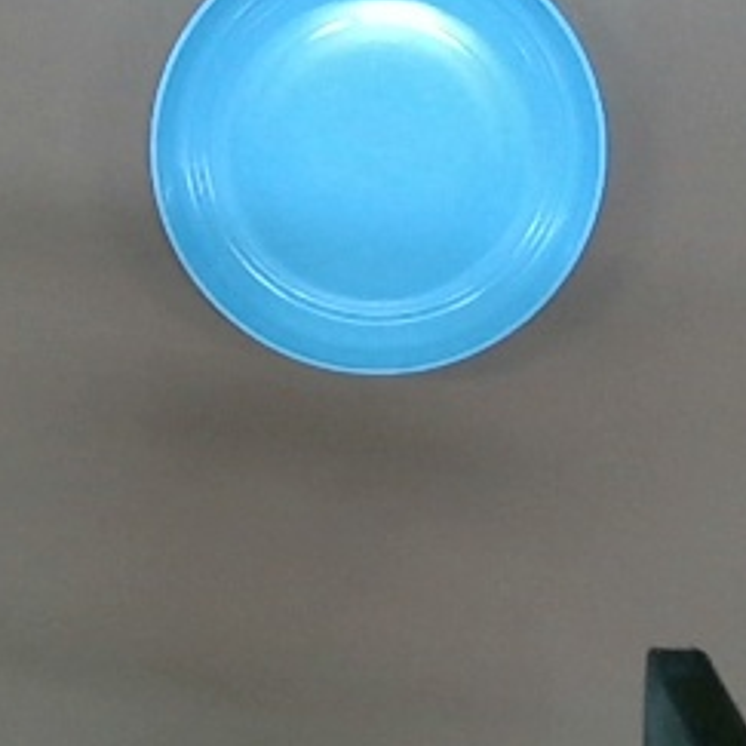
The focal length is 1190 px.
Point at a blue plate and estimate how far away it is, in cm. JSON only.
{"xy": [379, 155], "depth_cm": 53.4}
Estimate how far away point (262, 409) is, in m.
0.563
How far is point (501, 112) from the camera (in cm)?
52.9
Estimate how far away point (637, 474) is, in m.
0.570
